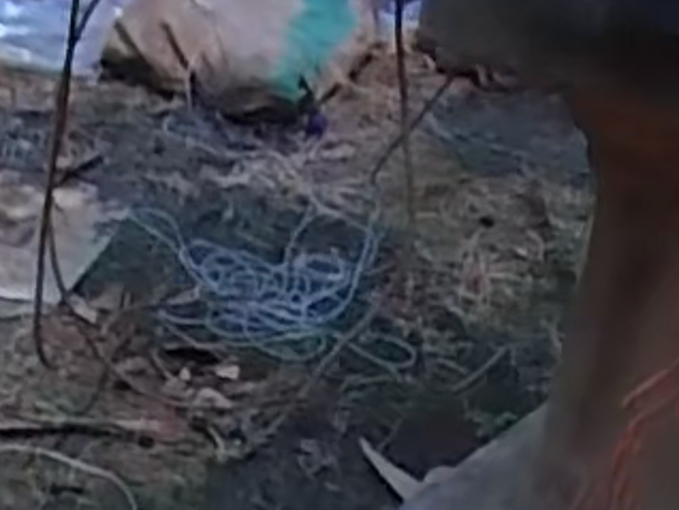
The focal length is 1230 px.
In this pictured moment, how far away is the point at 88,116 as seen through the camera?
1410 millimetres

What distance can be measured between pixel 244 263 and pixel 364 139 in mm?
386

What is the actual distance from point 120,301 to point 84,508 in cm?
27.6

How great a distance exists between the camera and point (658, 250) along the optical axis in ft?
2.007

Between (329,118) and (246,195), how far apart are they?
0.242 meters

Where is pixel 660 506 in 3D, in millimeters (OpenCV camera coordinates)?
(167, 130, 663)

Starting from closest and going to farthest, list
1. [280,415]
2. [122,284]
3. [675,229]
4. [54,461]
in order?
1. [675,229]
2. [54,461]
3. [280,415]
4. [122,284]

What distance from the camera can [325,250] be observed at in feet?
3.932

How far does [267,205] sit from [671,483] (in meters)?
0.669

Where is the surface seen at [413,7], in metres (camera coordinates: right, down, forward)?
(0.102, -0.342, 1.696)

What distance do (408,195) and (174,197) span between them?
0.254 meters

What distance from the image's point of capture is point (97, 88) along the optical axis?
4.874 feet

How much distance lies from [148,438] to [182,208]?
1.315 feet

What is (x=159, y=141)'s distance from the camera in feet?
4.464

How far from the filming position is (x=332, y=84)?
156.0 centimetres

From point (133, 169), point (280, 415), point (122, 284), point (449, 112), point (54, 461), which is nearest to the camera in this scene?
point (54, 461)

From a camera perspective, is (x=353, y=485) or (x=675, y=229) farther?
(x=353, y=485)

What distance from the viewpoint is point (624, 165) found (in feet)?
1.888

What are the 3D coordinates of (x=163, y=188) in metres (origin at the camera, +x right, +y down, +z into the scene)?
(-0.181, -0.068, 1.257)

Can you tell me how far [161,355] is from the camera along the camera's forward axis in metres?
0.965

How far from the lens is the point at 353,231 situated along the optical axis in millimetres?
1243

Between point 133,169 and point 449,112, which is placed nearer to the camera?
point 133,169

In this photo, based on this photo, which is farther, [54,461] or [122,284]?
[122,284]
